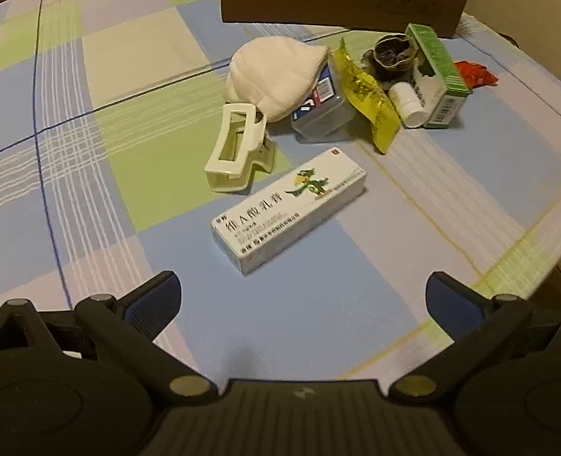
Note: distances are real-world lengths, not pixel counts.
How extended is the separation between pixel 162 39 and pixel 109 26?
0.330ft

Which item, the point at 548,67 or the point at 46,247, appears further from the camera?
the point at 548,67

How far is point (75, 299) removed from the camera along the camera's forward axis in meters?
0.264

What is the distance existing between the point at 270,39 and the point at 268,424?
348mm

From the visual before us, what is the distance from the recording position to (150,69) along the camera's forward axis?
0.408 metres

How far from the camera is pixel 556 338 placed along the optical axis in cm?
6.6

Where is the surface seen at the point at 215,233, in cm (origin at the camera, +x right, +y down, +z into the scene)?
(-4.7, 0.4, 27.9)

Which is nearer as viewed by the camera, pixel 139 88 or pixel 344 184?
pixel 344 184

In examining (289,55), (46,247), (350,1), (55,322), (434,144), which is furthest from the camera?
(350,1)

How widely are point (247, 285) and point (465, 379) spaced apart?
22.3 cm

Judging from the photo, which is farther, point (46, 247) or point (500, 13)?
point (500, 13)

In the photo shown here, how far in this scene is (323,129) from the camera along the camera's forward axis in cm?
34.1

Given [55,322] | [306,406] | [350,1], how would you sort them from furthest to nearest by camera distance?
[350,1] → [55,322] → [306,406]

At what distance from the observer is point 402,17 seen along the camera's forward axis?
0.453 meters

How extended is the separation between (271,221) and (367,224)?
3.27 inches

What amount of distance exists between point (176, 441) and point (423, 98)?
38.8 cm

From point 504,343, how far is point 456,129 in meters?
0.358

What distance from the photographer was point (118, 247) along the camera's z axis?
0.290 meters

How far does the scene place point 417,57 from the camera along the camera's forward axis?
0.363m

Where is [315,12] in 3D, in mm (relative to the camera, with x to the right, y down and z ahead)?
(44, -284, 453)

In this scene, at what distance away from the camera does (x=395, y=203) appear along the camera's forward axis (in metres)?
0.322

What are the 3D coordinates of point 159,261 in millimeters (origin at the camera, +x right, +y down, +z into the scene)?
(-92, 27, 286)

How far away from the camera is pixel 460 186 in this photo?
335mm
